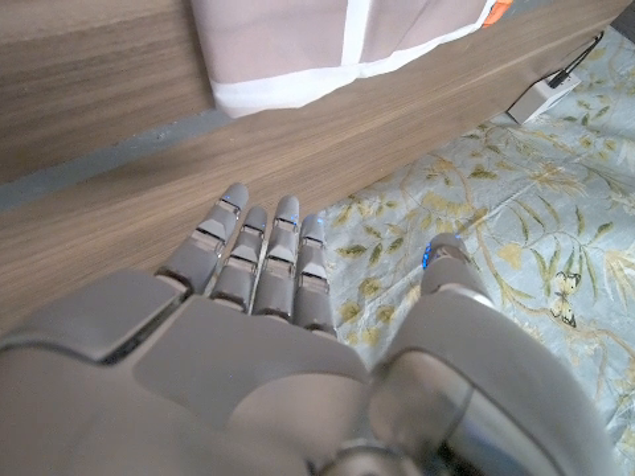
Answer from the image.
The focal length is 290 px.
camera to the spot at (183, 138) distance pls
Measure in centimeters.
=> 21 centimeters
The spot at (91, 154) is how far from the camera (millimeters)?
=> 177 millimeters
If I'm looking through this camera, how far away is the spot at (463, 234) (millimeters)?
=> 495 millimeters
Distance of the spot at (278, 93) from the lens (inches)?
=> 8 inches
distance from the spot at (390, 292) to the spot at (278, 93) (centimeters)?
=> 33 centimeters
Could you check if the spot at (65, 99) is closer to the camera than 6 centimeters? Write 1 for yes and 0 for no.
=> 0
